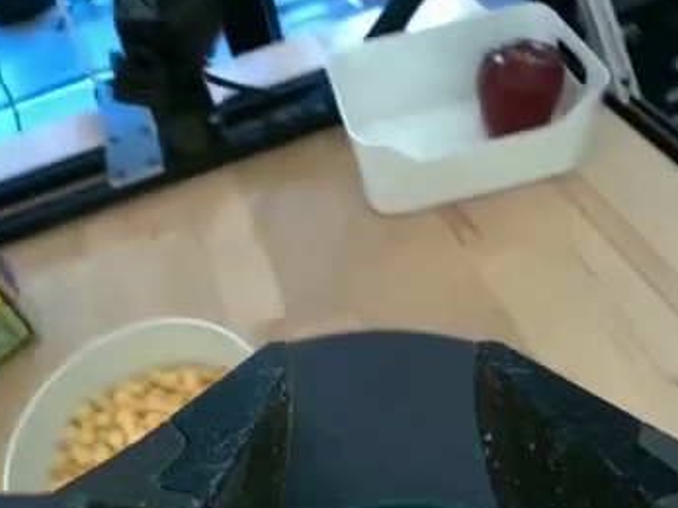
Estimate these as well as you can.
Q: If a vertical line through the gripper splits the frame and I delete the piece lacking the red apple, is it the right or left piece that gets deleted?
A: left
Q: Is the red apple closest to the left or right edge of the photo?
A: right
